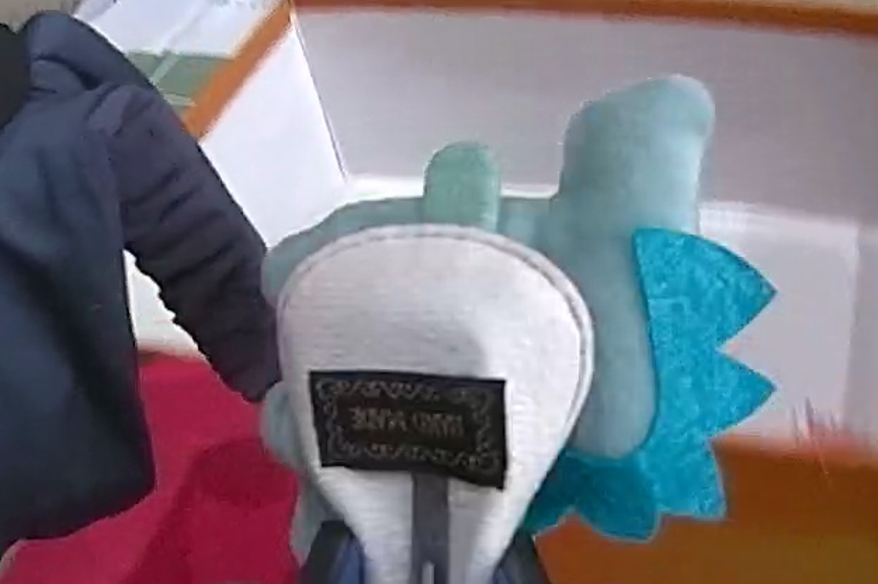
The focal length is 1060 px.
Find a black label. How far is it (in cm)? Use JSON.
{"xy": [431, 383], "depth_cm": 13.0}
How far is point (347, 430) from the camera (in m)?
0.135
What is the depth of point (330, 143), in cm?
53.0
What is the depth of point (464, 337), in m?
0.131
